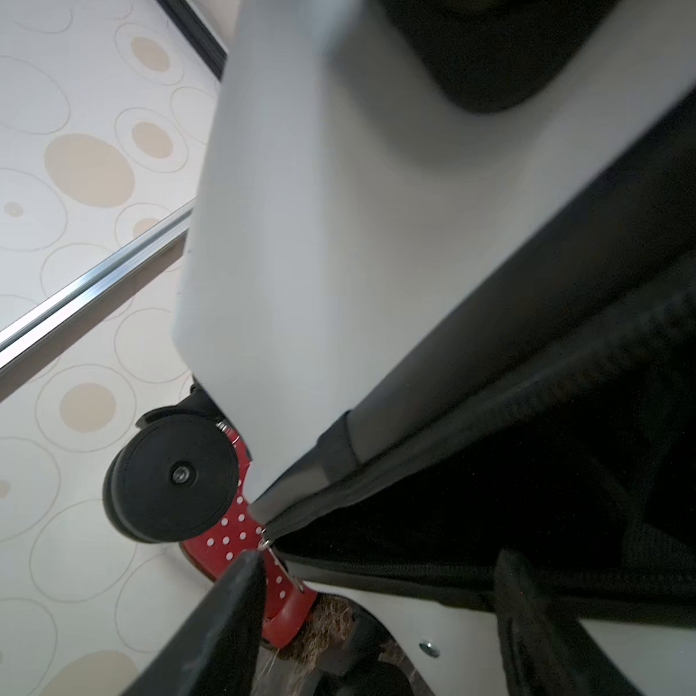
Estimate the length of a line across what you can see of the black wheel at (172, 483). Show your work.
Physical size ≈ 5.8 cm
Opposite edges: (130, 441), (214, 524)
Apparent size = √((214 − 130)² + (524 − 441)²) = 118 px
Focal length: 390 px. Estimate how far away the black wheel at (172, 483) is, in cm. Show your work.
Depth = focal length × physical size ÷ apparent size = 390 × 5.8 ÷ 118 = 19.2 cm
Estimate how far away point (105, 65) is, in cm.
62.1
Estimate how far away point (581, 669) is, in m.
0.061
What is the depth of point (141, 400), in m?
0.543
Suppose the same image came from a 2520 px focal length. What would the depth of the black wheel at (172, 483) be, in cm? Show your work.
Depth = focal length × physical size ÷ apparent size = 2520 × 5.8 ÷ 118 = 123.9 cm
